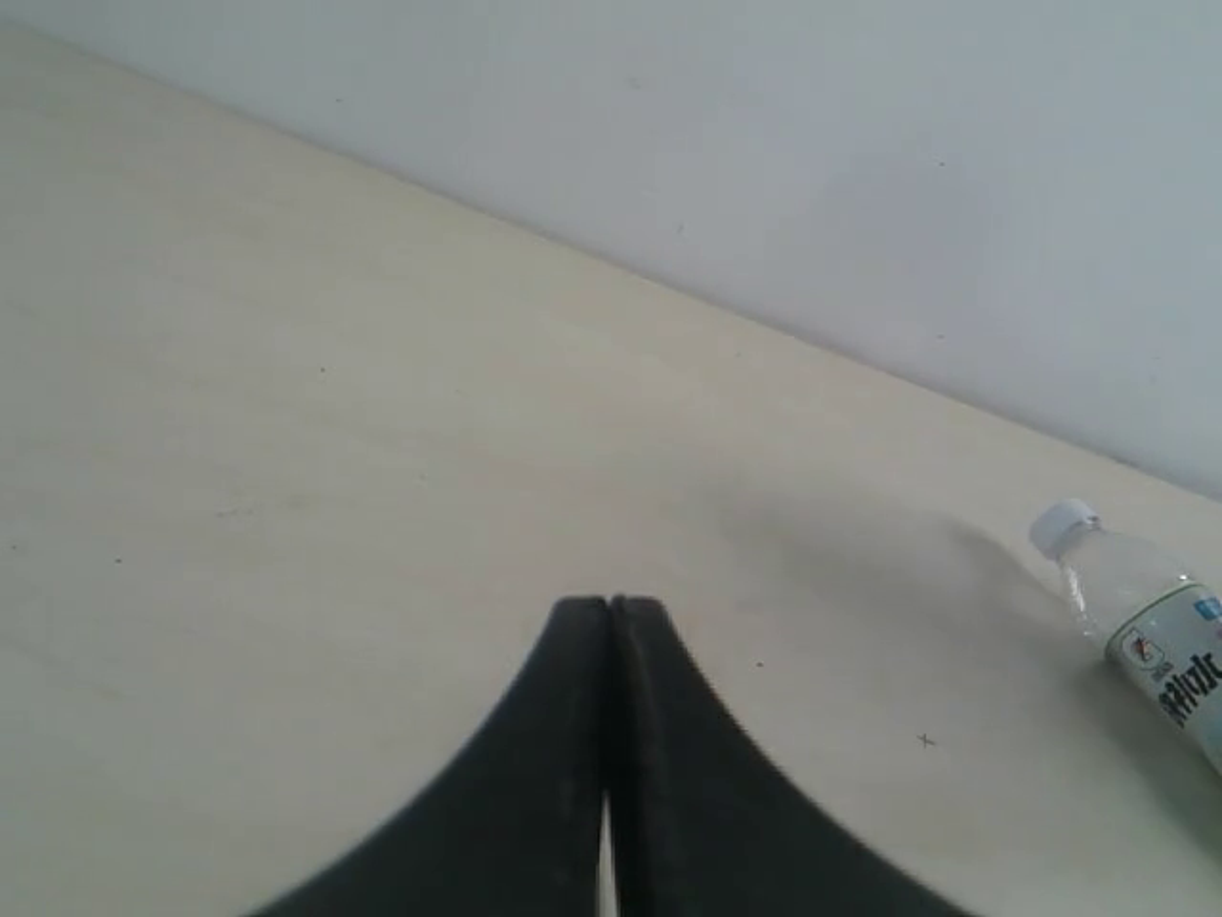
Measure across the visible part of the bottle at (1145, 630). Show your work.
True size ≈ 6.6 cm
Edge pixels: (1112, 661), (1198, 583)
Apparent size = √((1198 - 1112)² + (661 - 583)²) = 116 px
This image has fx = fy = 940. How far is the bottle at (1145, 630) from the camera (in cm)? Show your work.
Distance from the camera = focal length · true size / apparent size = 940 · 6.6 / 116 = 53.5 cm
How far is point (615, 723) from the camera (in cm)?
9.9
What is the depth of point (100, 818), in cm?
25.6
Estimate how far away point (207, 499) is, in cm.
35.7
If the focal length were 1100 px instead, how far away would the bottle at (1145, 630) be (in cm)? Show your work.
Distance from the camera = focal length · true size / apparent size = 1100 · 6.6 / 116 = 62.6 cm
